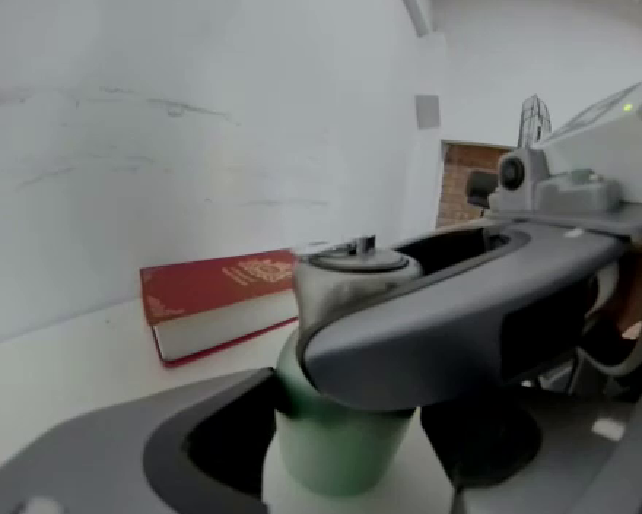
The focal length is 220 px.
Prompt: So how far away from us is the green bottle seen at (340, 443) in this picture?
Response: 7.1 cm

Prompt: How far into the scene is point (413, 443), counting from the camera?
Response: 11.8 cm

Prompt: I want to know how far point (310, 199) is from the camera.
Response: 57.6 cm

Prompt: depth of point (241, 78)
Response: 33.2 cm

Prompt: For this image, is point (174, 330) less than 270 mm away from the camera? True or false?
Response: true

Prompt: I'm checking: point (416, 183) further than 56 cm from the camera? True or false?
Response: true

